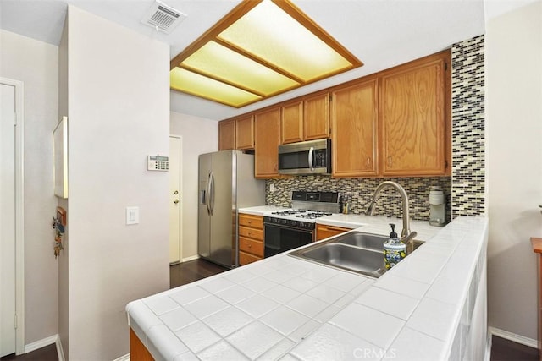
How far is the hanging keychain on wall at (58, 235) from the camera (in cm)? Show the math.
Edges: (61, 207), (55, 257)
Real span ≈ 39.0 cm
Span in pixels = √((61 - 55)² + (257 - 207)²) = 50 px
Focal length ≈ 240 px
Distance = focal length · real span / span in pixels = 240 · 39.0 / 50 = 187.2 cm
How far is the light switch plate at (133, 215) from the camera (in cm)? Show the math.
Edges: (132, 206), (132, 224)
Real span ≈ 13.8 cm
Span in pixels = 224 - 206 = 18 px
Distance = focal length · real span / span in pixels = 240 · 13.8 / 18 = 184.0 cm
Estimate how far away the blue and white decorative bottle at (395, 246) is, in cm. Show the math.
Edges: (390, 223), (392, 267)
Real span ≈ 20.0 cm
Span in pixels = √((392 - 390)² + (267 - 223)²) = 44 px
Distance = focal length · real span / span in pixels = 240 · 20.0 / 44 = 109.1 cm
